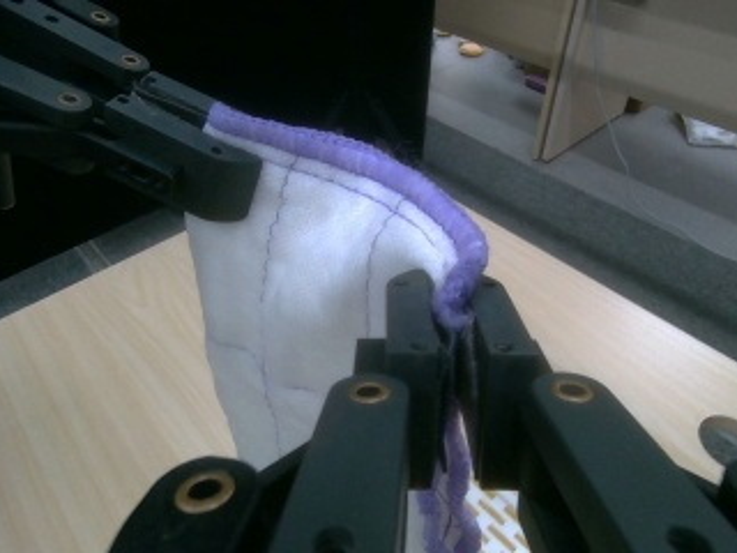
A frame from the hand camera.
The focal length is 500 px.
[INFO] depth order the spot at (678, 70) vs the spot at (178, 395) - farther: The spot at (678, 70)
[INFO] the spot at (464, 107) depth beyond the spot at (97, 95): 193.4 centimeters
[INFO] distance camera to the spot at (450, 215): 10.9 centimeters
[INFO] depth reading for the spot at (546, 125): 167.9 centimeters
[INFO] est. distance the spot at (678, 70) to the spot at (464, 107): 89.3 centimeters
